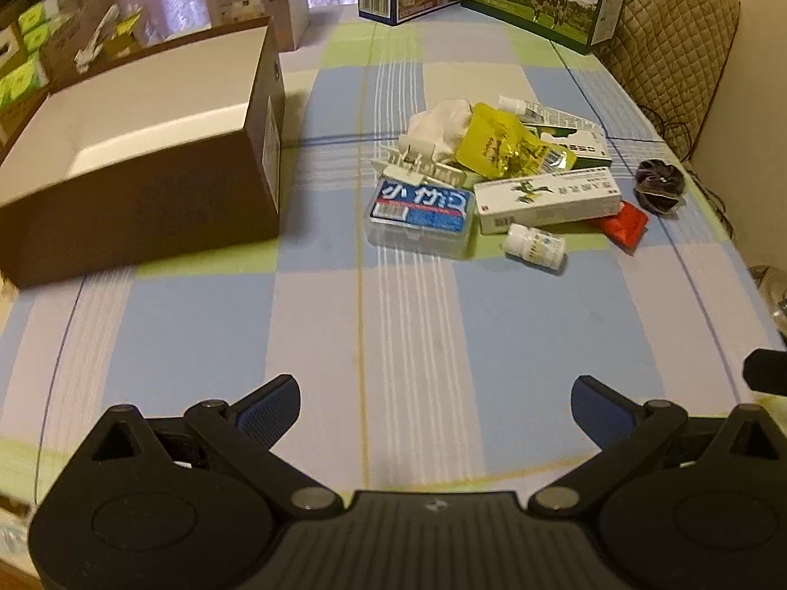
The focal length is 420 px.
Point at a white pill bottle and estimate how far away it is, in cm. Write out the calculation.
Pixel: (538, 247)
Endpoints: (506, 236), (564, 256)
Size in the image = √((564 - 506)² + (256 - 236)²) = 61 px
Real size ≈ 4.7 cm
Depth = focal length × real size / size in the image = 420 × 4.7 / 61 = 32.4 cm
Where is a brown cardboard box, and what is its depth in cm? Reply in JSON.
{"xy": [150, 156], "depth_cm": 22.8}
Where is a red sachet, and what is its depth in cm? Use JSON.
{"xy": [625, 229], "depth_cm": 33.8}
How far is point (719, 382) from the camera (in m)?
0.27
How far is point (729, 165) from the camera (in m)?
0.80
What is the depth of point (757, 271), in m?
0.54
